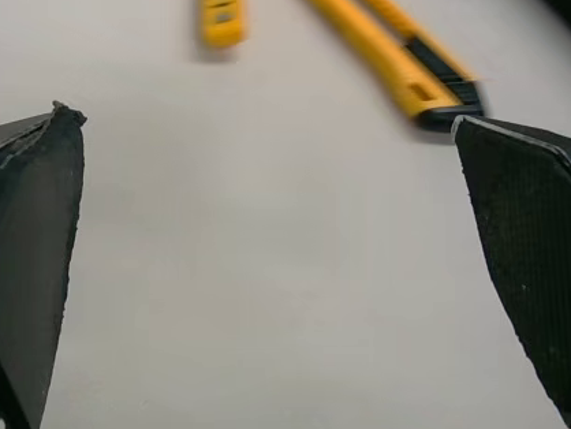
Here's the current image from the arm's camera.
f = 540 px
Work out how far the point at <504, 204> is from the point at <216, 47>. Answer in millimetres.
Going straight from the point at <504, 204> to the point at <216, 47> covers 175 mm.
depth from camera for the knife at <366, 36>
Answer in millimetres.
Relative to the camera, the knife at <366, 36> sits at a depth of 243 mm.
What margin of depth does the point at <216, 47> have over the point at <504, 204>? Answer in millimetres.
The point at <216, 47> is farther from the camera than the point at <504, 204> by 145 mm.
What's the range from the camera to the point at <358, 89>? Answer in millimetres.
The camera is separated from the point at <358, 89> by 239 mm.
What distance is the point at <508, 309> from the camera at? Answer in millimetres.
In camera coordinates, the point at <508, 309> has a depth of 86 mm.
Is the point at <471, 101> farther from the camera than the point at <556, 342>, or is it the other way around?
Of the point at <471, 101> and the point at <556, 342>, the more remote from the camera is the point at <471, 101>.
